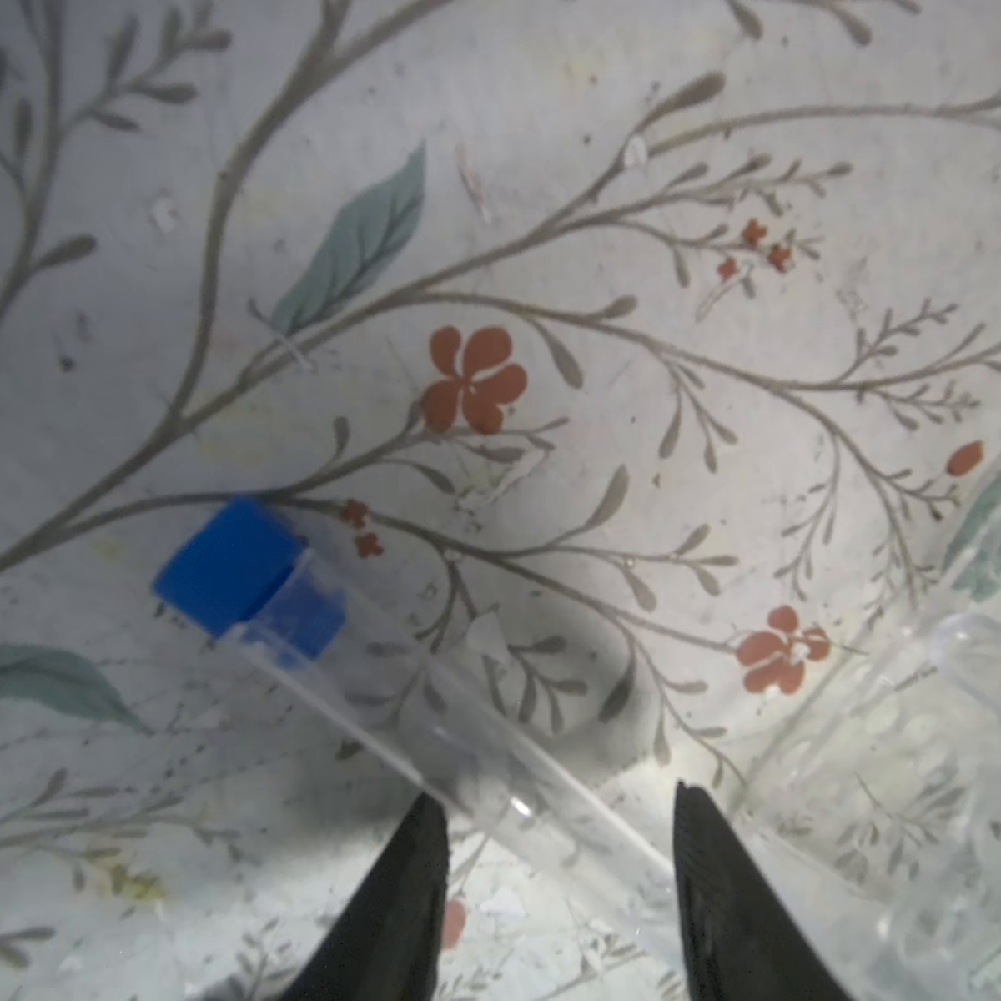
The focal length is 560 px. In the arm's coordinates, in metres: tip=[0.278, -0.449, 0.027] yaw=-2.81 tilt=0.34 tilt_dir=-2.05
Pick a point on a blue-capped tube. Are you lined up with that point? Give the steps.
Blue-capped tube: at (417, 720)
Spot straight below the gripper: (541, 785)
Error right in the picture ≈ -0.021 m
Error up in the picture ≈ 0.016 m
Picture right, in the arm's axes = (cos(yaw), sin(yaw)) = (cos(-2.81), sin(-2.81)) = (-0.946, -0.326)
Picture up, in the arm's axes = (-sin(yaw), cos(yaw)) = (0.326, -0.946)
Move = error right × picture right + error up × picture up = -0.021 × (-0.946, -0.326) + 0.016 × (0.326, -0.946) = (0.025, -0.008) m
Goal = tip + move = (0.278, -0.449) + (0.025, -0.008) = (0.303, -0.457) m
Distance to move = √(0.025² + (-0.008)²) = 0.026 m
Lined up (within 0.02 m)? 0.026 ≥ 0.02, so no
